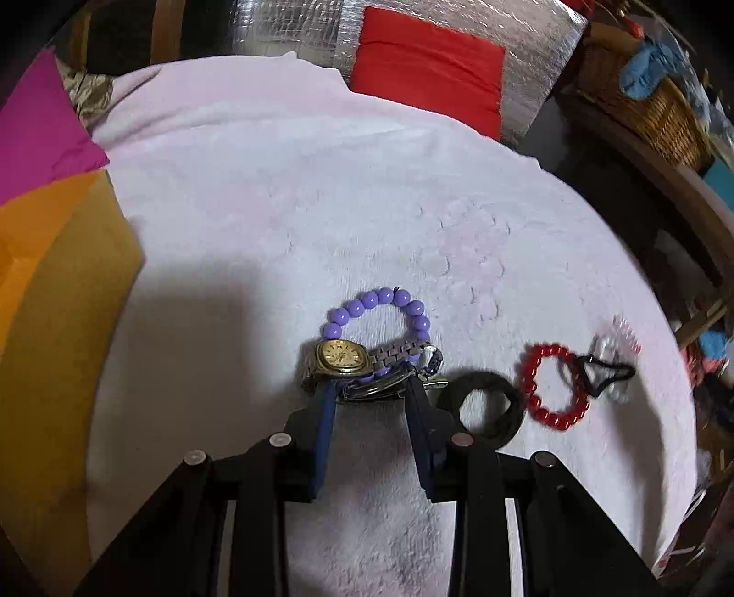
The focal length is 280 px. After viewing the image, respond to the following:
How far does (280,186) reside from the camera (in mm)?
192

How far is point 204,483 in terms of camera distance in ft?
0.181

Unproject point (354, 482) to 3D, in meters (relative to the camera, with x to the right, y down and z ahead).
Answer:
(-0.005, 0.068, 0.101)

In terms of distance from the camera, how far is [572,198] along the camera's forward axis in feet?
1.430

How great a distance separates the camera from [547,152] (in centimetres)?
75.5

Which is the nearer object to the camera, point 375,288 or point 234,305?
point 234,305

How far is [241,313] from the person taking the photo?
0.131 metres

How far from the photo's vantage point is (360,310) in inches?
5.81

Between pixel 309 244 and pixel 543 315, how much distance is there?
0.173 meters

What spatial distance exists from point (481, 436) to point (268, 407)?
101 millimetres

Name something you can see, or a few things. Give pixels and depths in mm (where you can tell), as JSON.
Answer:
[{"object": "purple bracelet", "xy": [381, 297]}, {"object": "red bracelet", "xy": [551, 391]}, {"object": "yellow box", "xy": [55, 299]}, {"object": "red cushion", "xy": [427, 64]}, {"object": "black ring", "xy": [482, 409]}, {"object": "white cloth", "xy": [321, 207], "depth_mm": 187}]

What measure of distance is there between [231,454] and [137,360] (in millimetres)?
65

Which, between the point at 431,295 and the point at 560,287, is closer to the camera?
the point at 431,295

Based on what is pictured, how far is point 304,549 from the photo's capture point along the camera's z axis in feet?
0.263

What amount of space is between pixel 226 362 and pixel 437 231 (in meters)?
0.167

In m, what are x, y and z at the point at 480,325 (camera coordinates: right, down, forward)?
(0.069, 0.006, 0.161)

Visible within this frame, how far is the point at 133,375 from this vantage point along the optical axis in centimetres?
9.7
